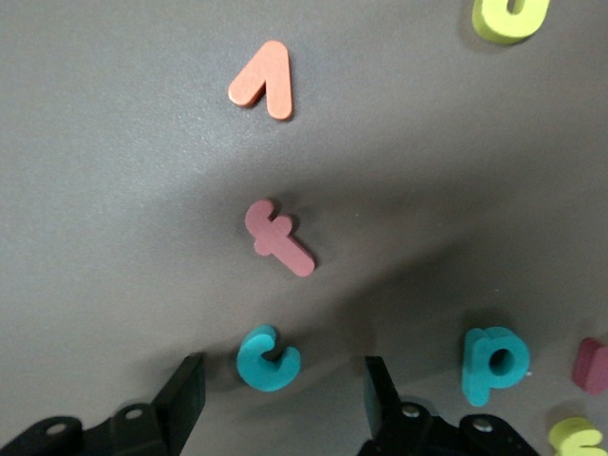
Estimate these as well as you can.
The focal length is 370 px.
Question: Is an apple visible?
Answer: Nope

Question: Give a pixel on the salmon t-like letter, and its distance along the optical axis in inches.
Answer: column 278, row 237, 5 in

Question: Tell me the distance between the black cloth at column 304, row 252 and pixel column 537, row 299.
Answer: Black cloth not visible

